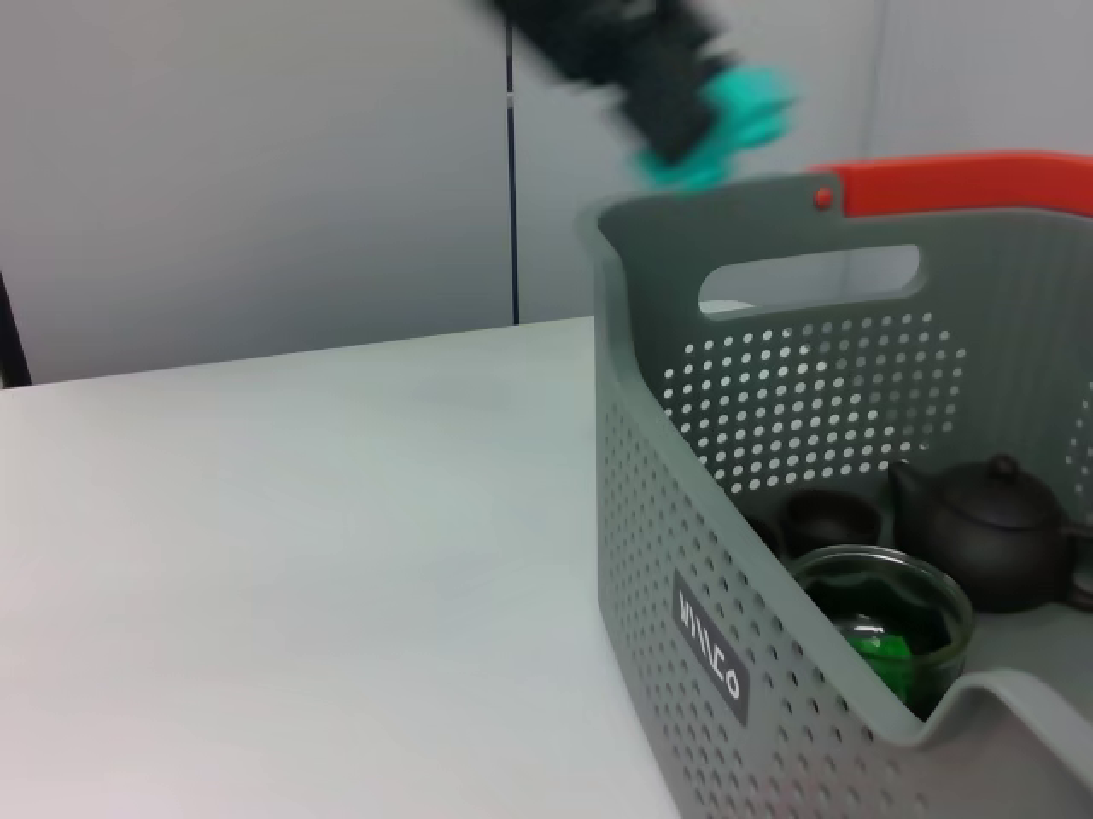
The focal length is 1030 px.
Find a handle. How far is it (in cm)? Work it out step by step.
Position in the image: (957, 185)
Edges: (952, 154), (952, 209)
Apparent span = 209 - 154 = 55 px
Physical span: about 2.4 cm
Depth = focal length * physical span / apparent span = 1030 * 2.4 / 55 = 44.9 cm
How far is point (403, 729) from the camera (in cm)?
43.6
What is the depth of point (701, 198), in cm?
44.0
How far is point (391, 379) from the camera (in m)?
0.703
